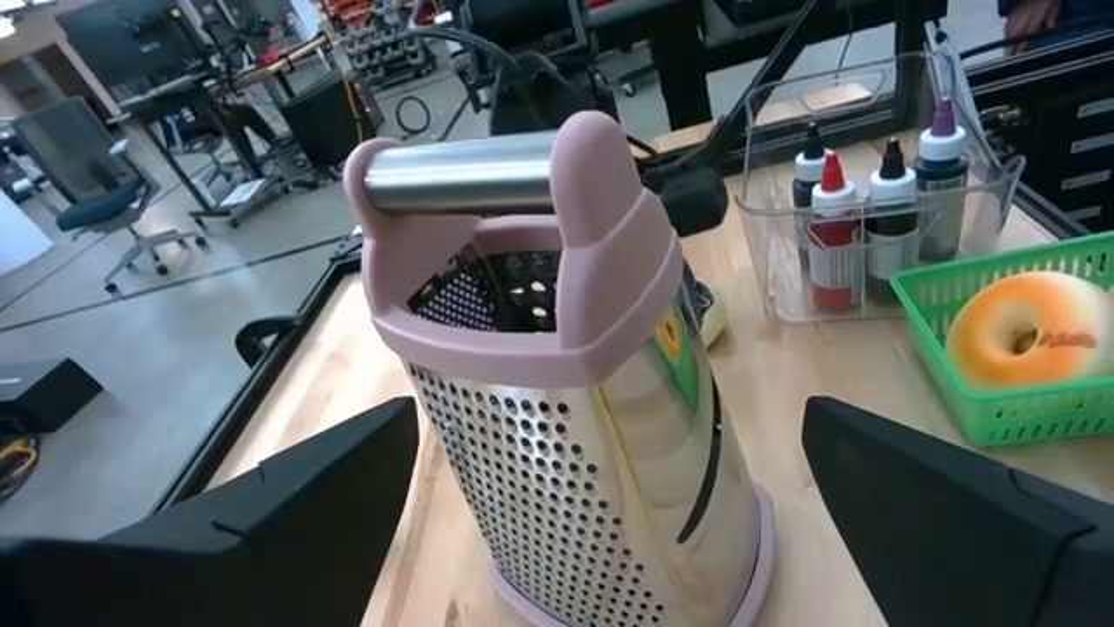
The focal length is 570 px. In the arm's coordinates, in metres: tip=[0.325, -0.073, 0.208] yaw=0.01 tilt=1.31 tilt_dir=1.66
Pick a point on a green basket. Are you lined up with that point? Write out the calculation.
Green basket: pixel (1066, 410)
Spot straight below the gripper: below the image
Gap right in the image ≈ 0.196 m
Gap up in the image ≈ 0.125 m
Image right, in the arm's axes = (cos(yaw), sin(yaw)) = (cos(0.01), sin(0.01)) = (1.000, 0.010)
Image up, in the arm's axes = (-sin(yaw), cos(yaw)) = (-0.010, 1.000)
Move = gap right · image right + gap up · image up = 0.196 · (1.000, 0.010) + 0.125 · (-0.010, 1.000) = (0.195, 0.127) m
Target = tip + move = (0.325, -0.073) + (0.195, 0.127) = (0.520, 0.054) m
Length of the move = √(0.195² + 0.127²) = 0.233 m
Lined up (within 0.02 m)? 0.233 ≥ 0.02, so no
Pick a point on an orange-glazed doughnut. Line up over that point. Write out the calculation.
Orange-glazed doughnut: pixel (1031, 338)
Spot straight below the gripper: below the image
Gap right in the image ≈ 0.205 m
Gap up in the image ≈ 0.167 m
Image right, in the arm's axes = (cos(yaw), sin(yaw)) = (cos(0.01), sin(0.01)) = (1.000, 0.010)
Image up, in the arm's axes = (-sin(yaw), cos(yaw)) = (-0.010, 1.000)
Move = gap right · image right + gap up · image up = 0.205 · (1.000, 0.010) + 0.167 · (-0.010, 1.000) = (0.203, 0.169) m
Target = tip + move = (0.325, -0.073) + (0.203, 0.169) = (0.528, 0.096) m
Length of the move = √(0.203² + 0.169²) = 0.264 m
Lined up to begin with (within 0.02 m)? 0.264 ≥ 0.02, so no
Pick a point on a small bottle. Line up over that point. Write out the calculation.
Small bottle: pixel (942, 164)
Spot straight below the gripper: below the image
Gap right in the image ≈ 0.228 m
Gap up in the image ≈ 0.310 m
Image right, in the arm's axes = (cos(yaw), sin(yaw)) = (cos(0.01), sin(0.01)) = (1.000, 0.010)
Image up, in the arm's axes = (-sin(yaw), cos(yaw)) = (-0.010, 1.000)
Move = gap right · image right + gap up · image up = 0.228 · (1.000, 0.010) + 0.310 · (-0.010, 1.000) = (0.225, 0.312) m
Target = tip + move = (0.325, -0.073) + (0.225, 0.312) = (0.550, 0.239) m
Length of the move = √(0.225² + 0.312²) = 0.385 m
Lined up to begin with (within 0.02 m)? 0.385 ≥ 0.02, so no
